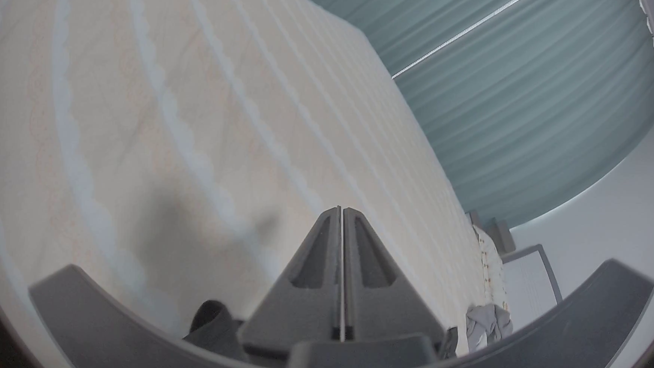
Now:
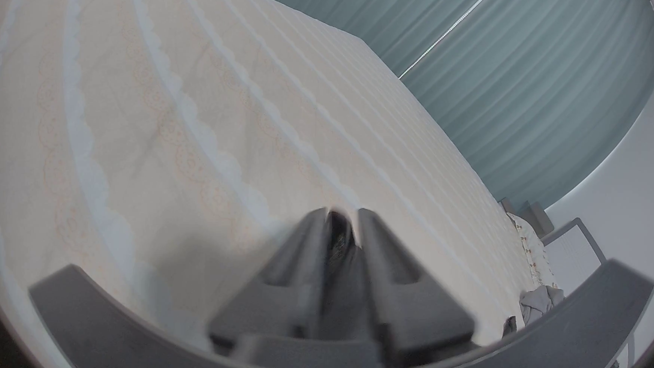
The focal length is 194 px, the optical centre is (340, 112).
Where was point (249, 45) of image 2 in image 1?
[240, 35]
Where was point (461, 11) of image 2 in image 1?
[466, 22]
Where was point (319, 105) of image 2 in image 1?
[301, 105]
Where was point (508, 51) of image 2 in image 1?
[505, 72]
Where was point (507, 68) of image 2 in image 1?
[500, 87]
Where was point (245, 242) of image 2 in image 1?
[210, 237]
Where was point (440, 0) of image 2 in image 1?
[448, 8]
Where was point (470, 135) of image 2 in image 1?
[451, 145]
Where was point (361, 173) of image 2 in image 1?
[330, 178]
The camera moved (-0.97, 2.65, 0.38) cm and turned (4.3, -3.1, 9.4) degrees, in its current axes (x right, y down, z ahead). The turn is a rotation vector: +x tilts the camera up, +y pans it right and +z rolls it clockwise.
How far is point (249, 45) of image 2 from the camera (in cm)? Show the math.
Match in image 1: (240, 35)
Lens distortion: too large to triangulate
Estimated depth ~ 23.2 cm
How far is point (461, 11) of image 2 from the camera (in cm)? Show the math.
Match in image 1: (466, 22)
Lens distortion: too large to triangulate
Estimated depth ~ 107.1 cm
